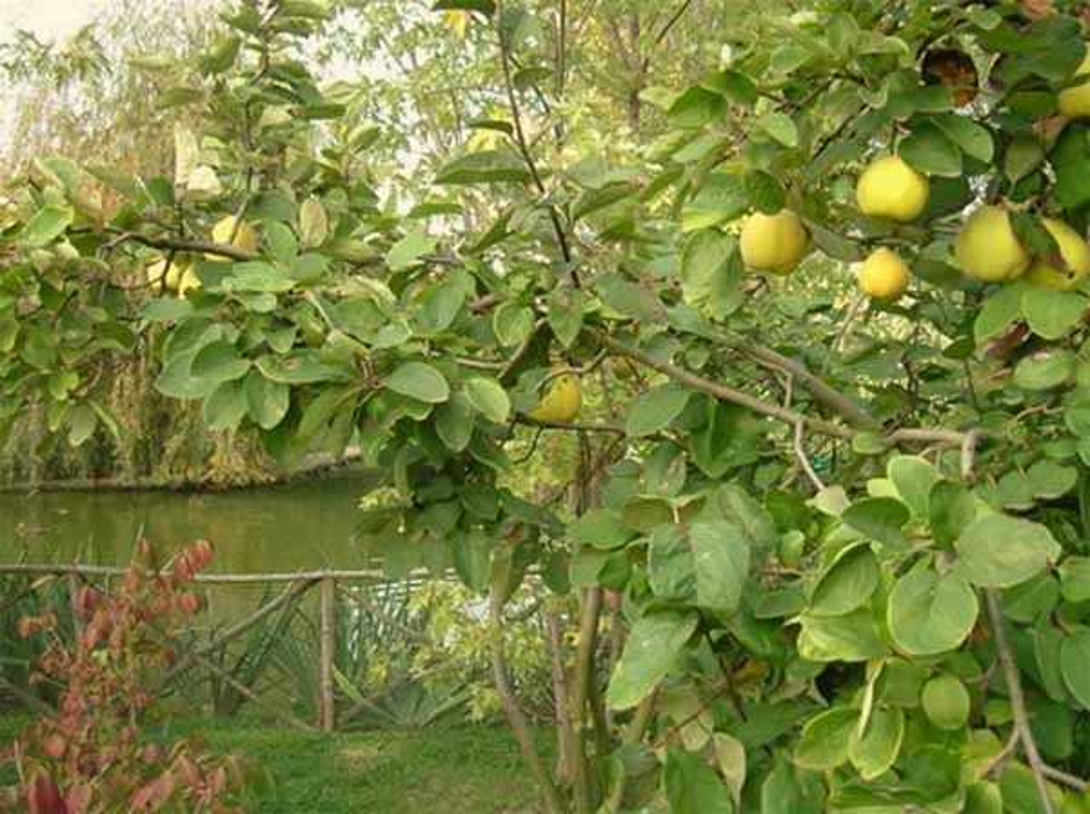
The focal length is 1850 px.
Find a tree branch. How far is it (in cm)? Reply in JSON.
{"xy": [774, 409], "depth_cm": 220.9}
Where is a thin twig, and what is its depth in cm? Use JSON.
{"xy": [805, 456], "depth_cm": 210.5}
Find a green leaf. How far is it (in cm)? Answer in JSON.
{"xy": [1005, 551], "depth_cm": 155.1}
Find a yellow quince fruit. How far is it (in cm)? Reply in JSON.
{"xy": [990, 248], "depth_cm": 197.9}
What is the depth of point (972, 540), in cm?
156.8
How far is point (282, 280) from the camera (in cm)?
210.8
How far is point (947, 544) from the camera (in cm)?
158.5
